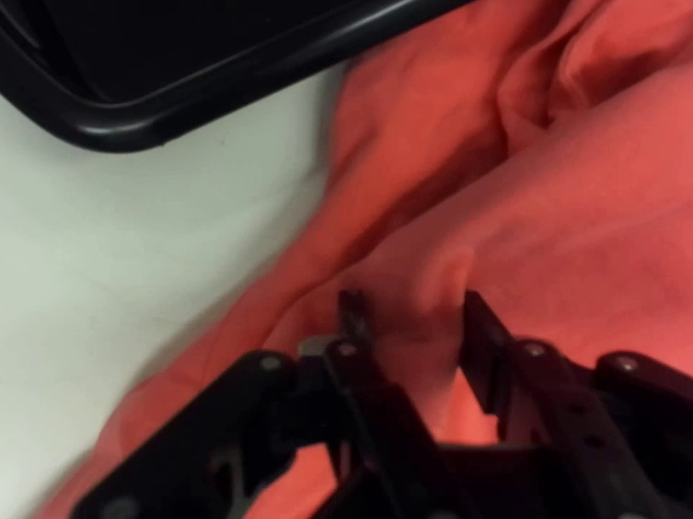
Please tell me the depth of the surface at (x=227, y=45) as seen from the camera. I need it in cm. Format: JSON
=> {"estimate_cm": 17.8}
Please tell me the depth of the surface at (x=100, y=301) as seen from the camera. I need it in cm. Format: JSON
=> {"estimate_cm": 19.1}
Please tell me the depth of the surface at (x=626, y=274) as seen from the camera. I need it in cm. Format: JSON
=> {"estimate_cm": 17.7}
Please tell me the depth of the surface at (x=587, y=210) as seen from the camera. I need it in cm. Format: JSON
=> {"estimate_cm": 16.5}
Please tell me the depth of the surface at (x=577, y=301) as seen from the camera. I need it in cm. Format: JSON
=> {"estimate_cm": 17.7}
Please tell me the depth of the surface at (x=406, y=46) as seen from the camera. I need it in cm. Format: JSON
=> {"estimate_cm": 18.5}
